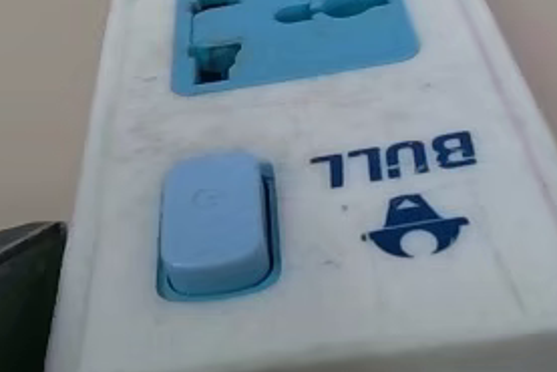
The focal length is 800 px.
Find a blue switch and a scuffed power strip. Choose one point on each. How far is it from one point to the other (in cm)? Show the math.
Blue switch: pixel (216, 218), depth ≈ 7.9 cm
Scuffed power strip: pixel (340, 274), depth ≈ 7.6 cm
Offset in the image plane ≈ 1.3 cm
Depth offset = 7.9 - 7.6 = 0.3 cm
Distance = √(offset in the image plane² + depth offset²) = √(1.3² + 0.3²) = 1.3 cm
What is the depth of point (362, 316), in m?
0.072
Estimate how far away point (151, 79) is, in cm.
10.5
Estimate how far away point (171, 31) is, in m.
0.112
